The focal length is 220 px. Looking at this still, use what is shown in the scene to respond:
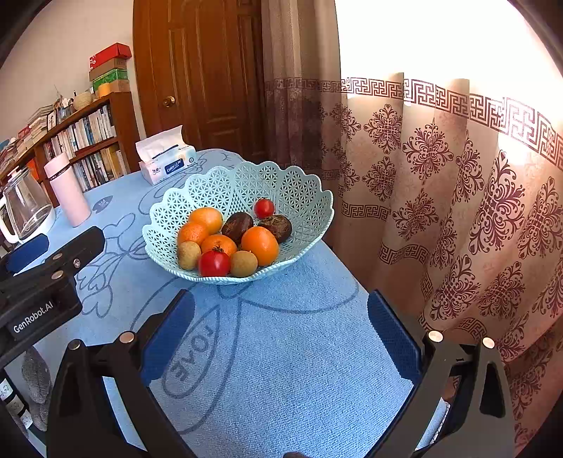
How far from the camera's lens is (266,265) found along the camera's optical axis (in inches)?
8.38

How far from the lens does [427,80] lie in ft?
0.833

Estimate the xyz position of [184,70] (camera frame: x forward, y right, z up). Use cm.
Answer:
(92.1, -55.8, 94.1)

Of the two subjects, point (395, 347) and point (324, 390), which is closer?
point (395, 347)

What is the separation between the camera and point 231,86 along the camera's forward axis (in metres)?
1.053

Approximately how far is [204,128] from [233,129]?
0.186 metres

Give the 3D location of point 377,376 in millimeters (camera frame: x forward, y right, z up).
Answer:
(123, 74, -109)

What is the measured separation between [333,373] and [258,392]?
0.056 metres

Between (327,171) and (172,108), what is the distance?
995 mm

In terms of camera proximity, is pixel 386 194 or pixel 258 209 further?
pixel 386 194

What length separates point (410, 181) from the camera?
1.256 feet

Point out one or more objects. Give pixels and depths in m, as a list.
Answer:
- pale green lattice basket (267, 183): 0.312 m
- patterned curtain (457, 194): 0.297 m

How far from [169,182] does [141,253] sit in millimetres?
219

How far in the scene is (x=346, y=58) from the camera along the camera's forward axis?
1.618 ft

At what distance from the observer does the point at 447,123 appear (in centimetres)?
30.2

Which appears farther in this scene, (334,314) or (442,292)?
(442,292)

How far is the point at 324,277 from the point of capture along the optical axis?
208mm

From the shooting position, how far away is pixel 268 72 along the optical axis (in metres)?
0.834
